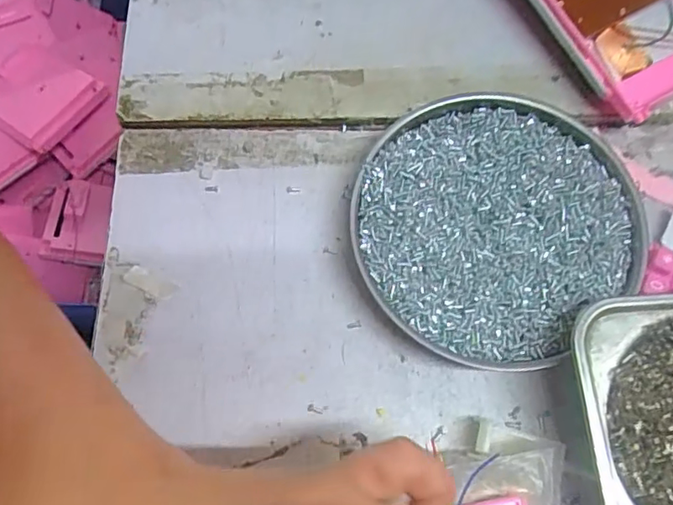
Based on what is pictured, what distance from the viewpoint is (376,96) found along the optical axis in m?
0.312

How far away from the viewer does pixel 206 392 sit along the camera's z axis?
0.268 metres

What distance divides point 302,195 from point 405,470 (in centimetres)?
15.8

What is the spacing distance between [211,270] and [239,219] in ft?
0.099

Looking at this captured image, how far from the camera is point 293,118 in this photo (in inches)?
12.25

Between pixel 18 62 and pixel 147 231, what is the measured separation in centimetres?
67.5

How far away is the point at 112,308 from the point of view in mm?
279

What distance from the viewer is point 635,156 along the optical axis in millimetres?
310

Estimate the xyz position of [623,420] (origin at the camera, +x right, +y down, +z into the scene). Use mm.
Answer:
(114, 67, 227)

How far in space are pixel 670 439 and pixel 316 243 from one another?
175mm

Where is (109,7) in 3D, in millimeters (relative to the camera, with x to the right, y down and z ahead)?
(-416, -450, 1051)

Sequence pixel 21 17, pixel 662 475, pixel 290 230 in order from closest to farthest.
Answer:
pixel 662 475 → pixel 290 230 → pixel 21 17

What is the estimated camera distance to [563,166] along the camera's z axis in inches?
11.09

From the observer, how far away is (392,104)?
311 millimetres

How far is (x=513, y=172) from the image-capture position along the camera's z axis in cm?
28.2

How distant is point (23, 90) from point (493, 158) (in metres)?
0.751

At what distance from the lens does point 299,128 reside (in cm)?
31.3

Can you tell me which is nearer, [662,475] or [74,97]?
[662,475]

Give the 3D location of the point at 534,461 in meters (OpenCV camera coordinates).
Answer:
(0.080, 0.084, 0.231)

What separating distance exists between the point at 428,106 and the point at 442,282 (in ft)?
0.302

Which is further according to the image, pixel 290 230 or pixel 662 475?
pixel 290 230

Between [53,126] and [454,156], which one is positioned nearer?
[454,156]

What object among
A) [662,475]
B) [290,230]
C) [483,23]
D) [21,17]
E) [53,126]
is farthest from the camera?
[21,17]
